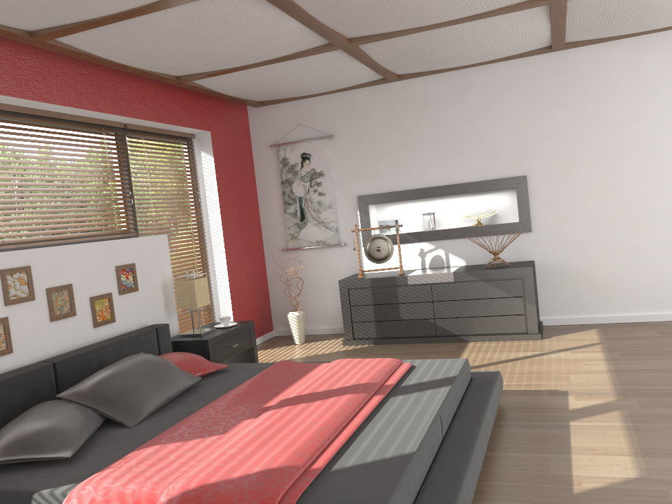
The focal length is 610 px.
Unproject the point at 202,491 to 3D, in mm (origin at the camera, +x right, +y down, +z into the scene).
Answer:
(-433, 780, 1978)

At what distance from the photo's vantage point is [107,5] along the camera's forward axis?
9.86ft

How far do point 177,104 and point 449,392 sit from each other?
11.6 ft

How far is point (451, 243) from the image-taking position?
5785mm

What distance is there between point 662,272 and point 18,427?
4912 millimetres

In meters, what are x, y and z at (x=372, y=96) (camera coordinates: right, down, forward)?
(0.35, -1.51, 5.91)

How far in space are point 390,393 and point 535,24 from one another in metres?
2.84

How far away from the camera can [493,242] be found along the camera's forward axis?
5.65 metres

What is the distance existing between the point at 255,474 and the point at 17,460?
3.61 feet

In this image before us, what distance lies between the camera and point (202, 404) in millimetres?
3125

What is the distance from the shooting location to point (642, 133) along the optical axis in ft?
16.9

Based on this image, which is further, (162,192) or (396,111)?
(396,111)

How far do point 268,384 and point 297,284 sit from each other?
10.3 feet

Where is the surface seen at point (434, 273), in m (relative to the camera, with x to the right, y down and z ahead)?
(0.85, 0.19, 5.30)

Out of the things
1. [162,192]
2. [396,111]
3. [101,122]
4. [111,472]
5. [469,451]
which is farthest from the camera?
[396,111]

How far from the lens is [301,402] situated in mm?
2803

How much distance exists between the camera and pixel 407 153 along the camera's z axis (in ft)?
19.2

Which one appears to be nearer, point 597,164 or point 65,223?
point 65,223

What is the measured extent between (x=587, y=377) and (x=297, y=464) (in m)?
2.48

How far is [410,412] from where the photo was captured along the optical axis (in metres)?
2.65

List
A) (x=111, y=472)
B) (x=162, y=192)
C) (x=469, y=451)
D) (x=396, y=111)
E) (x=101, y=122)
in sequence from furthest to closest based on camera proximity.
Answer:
1. (x=396, y=111)
2. (x=162, y=192)
3. (x=101, y=122)
4. (x=469, y=451)
5. (x=111, y=472)

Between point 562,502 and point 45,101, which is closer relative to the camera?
point 562,502

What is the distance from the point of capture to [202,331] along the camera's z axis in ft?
15.1
